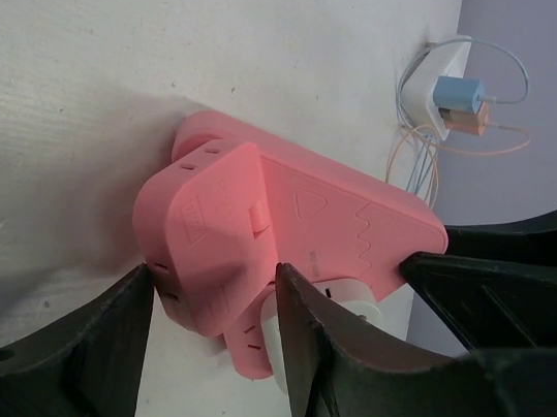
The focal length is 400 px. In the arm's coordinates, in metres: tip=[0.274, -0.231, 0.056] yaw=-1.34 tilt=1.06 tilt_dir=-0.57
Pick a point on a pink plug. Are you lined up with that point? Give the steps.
Pink plug: at (206, 231)
Where the gripper would land, going straight down: (215, 270)
Error right in the picture ≈ -0.009 m
Error up in the picture ≈ 0.017 m
Picture right, in the arm's axes = (cos(yaw), sin(yaw)) = (cos(-1.34), sin(-1.34)) = (0.229, -0.973)
Picture up, in the arm's axes = (-sin(yaw), cos(yaw)) = (0.973, 0.229)
Move = error right · picture right + error up · picture up = -0.009 · (0.229, -0.973) + 0.017 · (0.973, 0.229) = (0.014, 0.013) m
Target = tip + move = (0.274, -0.231) + (0.014, 0.013) = (0.288, -0.218) m
Distance to move = √(0.014² + 0.013²) = 0.019 m
Lined up (within 0.02 m)? 0.019 < 0.02, so yes
